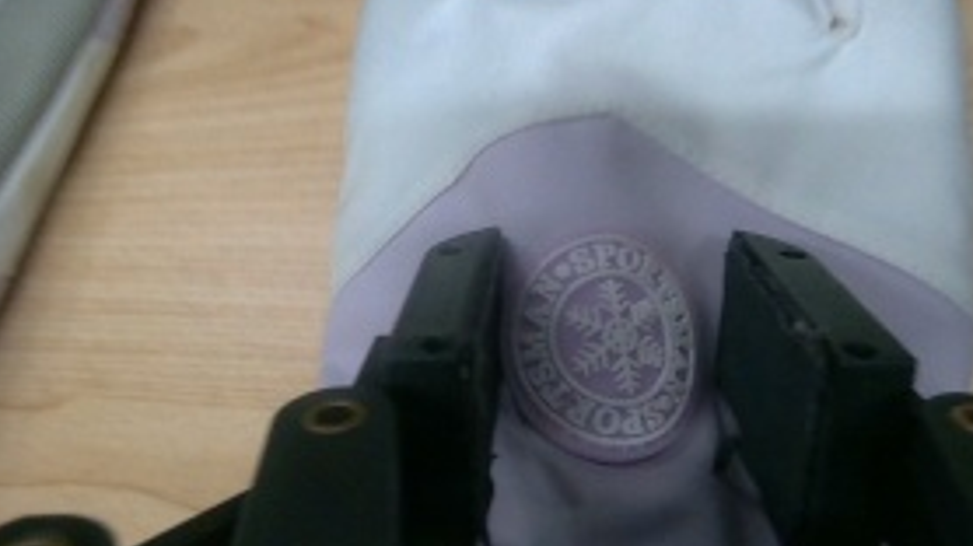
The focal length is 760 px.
A gripper closing on the round snowflake badge needs an opening of about 0.023 m.
